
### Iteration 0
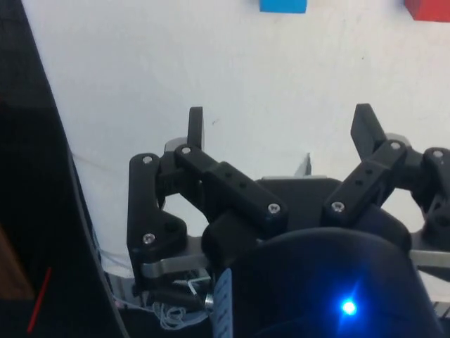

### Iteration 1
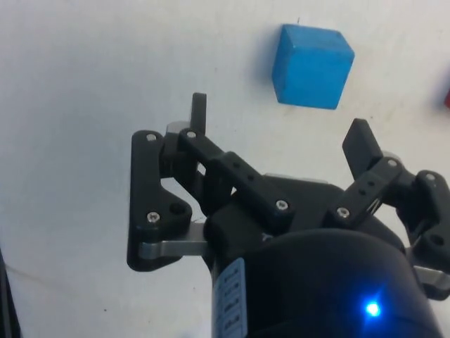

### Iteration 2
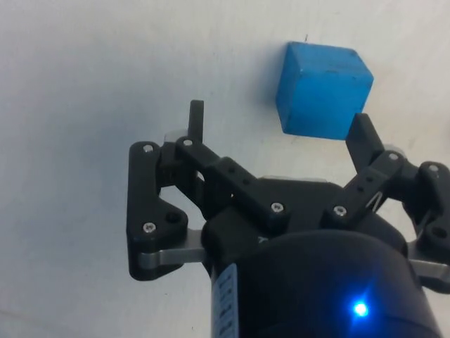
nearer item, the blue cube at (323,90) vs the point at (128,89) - the blue cube at (323,90)
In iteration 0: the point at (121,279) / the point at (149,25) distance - 588 mm
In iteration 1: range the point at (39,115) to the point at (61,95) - 31 mm
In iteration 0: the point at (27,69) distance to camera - 1327 mm
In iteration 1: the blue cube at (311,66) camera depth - 331 mm
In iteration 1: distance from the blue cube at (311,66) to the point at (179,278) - 345 mm
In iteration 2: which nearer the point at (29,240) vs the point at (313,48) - the point at (313,48)
